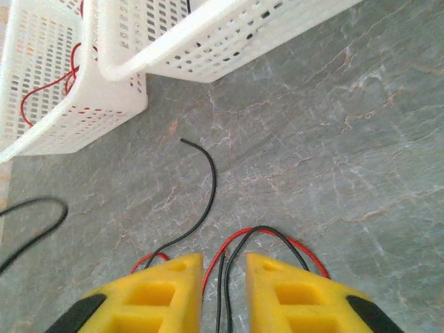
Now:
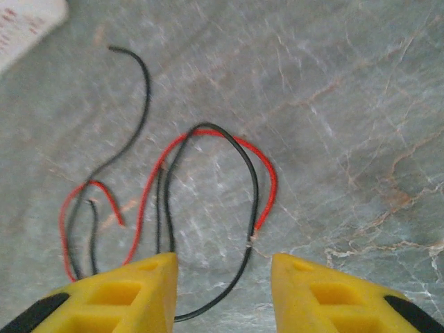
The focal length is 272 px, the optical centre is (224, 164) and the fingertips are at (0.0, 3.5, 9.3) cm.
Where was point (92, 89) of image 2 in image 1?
[164, 172]
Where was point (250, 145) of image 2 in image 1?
[306, 249]
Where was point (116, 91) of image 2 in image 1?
[186, 178]
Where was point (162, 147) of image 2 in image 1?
[225, 235]
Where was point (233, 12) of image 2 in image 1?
[293, 130]
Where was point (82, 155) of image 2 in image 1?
[151, 227]
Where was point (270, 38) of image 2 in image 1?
[326, 159]
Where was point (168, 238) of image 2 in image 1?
[226, 319]
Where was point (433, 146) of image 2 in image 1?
out of view
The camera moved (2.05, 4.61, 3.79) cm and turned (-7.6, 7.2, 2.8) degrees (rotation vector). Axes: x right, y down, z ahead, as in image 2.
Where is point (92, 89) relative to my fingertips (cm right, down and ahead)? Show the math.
Same point in image 1: (164, 172)
Lens distortion: small
Without the rotation = (164, 172) rotated by (7.6, -7.2, -2.8) degrees = (126, 139)
Parallax in y = 139 − 89 = 50 px
Pixels from centre = 139 − 164 = -25 px
Depth = (focal length × move down − pixels from centre × move ahead) / parallax = (272 × 4.61 − (-25) × 3.79) / 50 = (1253.92 − (-94.75)) / 50 = 1348.67 / 50 = 27.0 cm
Right of the camera ≈ -13.3 cm
Down from the camera ≈ -7.6 cm
Offset = (right, down, depth) − fingertips = (-13.3, -7.6, 27.0) − (0.0, 3.5, 9.3) = (-13.3, -11.1, 17.7) cm
Would closing now pinch that exact spot? no
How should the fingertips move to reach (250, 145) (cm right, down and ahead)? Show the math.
Same point in image 1: (306, 249)
Lens distortion: small
Without the rotation = (306, 249) rotated by (7.6, -7.2, -2.8) degrees = (271, 206)
Parallax in y = 206 − 145 = 61 px
Pixels from centre = 206 − 164 = 42 px
Depth = (focal length × move down − pixels from centre × move ahead) / parallax = (272 × 4.61 − 42 × 3.79) / 61 = (1253.92 − 159.18) / 61 = 1094.74 / 61 = 17.9 cm
Right of the camera = (x − centre x) × depth / focal length = (250 − 224) × 17.9 / 272 = 1.7 cm
Down from the camera = (y − centre y) × depth / focal length = (145 − 164) × 17.9 / 272 = -1.3 cm
Offset = (right, down, depth) − fingertips = (1.7, -1.3, 17.9) − (0.0, 3.5, 9.3) = (1.7, -4.8, 8.6) cm
Would closing now pinch that exact spot? no
